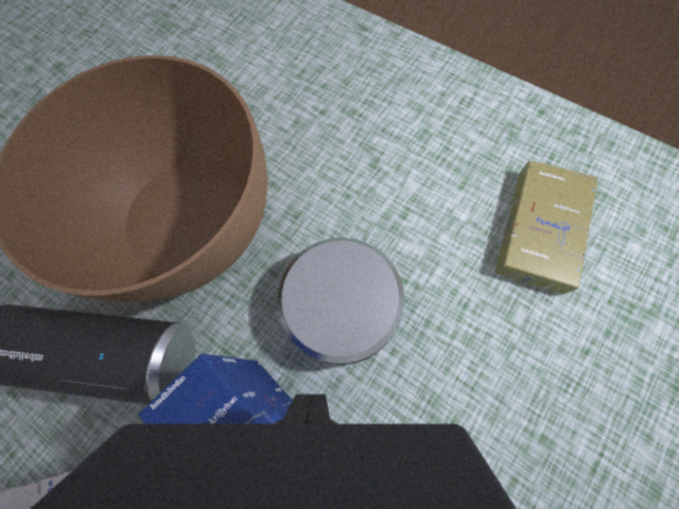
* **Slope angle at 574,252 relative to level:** 0°
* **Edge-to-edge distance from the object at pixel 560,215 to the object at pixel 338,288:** 73 mm
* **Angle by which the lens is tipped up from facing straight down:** 18°
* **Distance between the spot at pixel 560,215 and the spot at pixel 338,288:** 168 mm
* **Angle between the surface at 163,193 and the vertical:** 90°
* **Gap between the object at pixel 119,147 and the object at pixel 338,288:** 30 mm
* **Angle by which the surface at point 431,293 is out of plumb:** 90°
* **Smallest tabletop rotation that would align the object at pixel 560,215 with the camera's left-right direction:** 70°
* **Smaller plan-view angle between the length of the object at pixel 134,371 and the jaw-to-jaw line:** 6°
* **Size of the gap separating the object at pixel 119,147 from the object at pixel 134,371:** 13 mm
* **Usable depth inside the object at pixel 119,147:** 83 mm
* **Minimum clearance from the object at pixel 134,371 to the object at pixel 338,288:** 64 mm
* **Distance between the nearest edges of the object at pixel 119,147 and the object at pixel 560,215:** 170 mm
